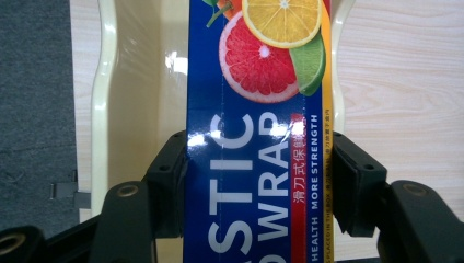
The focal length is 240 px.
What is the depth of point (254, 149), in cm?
8.3
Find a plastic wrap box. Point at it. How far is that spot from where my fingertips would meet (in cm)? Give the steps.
Where the fingertips would meet: pixel (252, 147), depth ≈ 11.4 cm
Plastic wrap box: pixel (257, 143), depth ≈ 8.3 cm
Forward = object depth − fingertip depth = 8.3 − 11.4 = -3.1 cm
Right of the fingertips ≈ -0.1 cm
Down from the fingertips ≈ -0.4 cm
Straight-line distance = √(forward² + right² + down²) = √((-3.1)² + (-0.1)² + (-0.4)²) = 3.1 cm
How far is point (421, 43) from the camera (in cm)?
34.4
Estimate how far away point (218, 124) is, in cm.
8.4
